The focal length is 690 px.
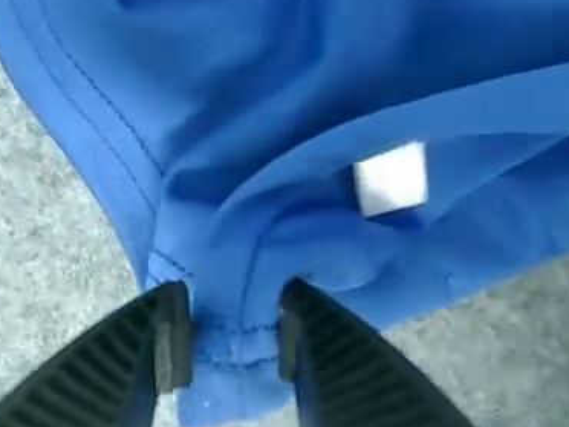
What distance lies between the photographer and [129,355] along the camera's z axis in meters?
0.109

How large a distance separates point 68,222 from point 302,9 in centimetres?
8.3

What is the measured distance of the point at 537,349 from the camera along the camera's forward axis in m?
0.204

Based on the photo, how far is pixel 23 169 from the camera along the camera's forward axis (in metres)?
0.172

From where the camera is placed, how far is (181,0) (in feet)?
0.460

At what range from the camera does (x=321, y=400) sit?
3.97 inches

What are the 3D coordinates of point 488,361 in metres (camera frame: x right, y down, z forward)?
(0.058, 0.042, 0.205)

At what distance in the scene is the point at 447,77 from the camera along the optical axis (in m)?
0.150

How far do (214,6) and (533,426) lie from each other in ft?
0.512

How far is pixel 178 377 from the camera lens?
0.126 meters

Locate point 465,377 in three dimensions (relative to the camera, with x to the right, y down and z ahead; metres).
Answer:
(0.052, 0.047, 0.206)

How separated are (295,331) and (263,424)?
0.314 feet

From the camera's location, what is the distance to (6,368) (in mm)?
196

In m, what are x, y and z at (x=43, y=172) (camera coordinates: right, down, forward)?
(-0.062, -0.011, 0.172)

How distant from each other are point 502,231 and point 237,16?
0.262ft

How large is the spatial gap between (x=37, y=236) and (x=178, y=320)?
7.4 centimetres

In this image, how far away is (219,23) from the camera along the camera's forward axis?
14.1 centimetres

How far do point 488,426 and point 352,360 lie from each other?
0.405 feet
